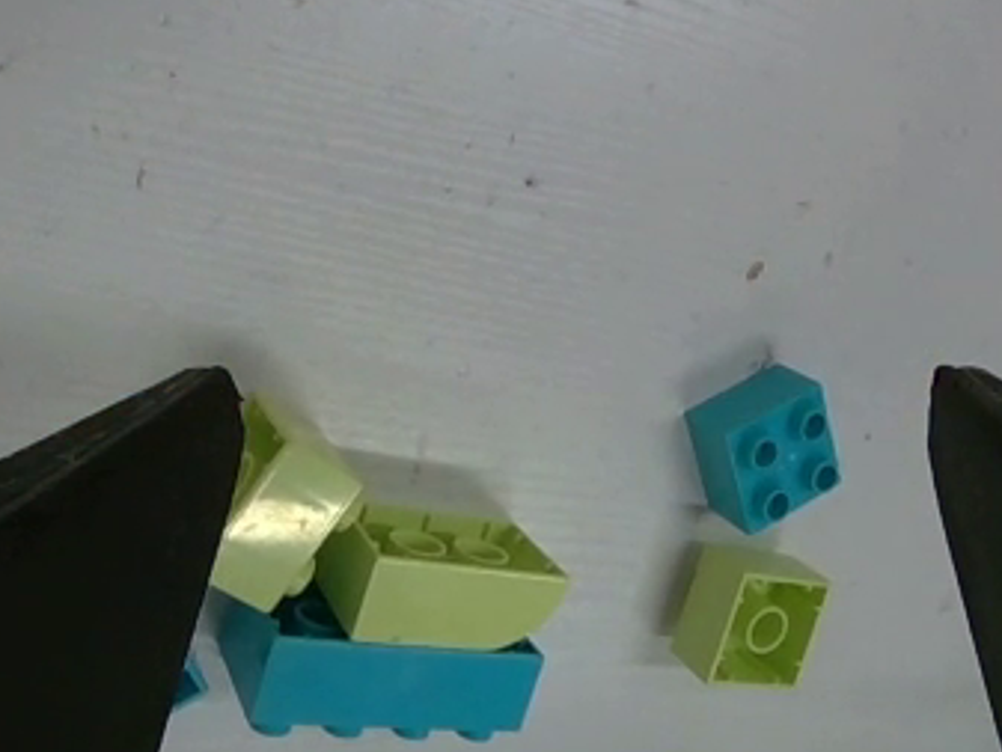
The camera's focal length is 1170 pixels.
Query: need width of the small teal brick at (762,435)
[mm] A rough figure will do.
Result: 37 millimetres
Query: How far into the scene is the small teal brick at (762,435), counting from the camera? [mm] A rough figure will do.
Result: 292 millimetres
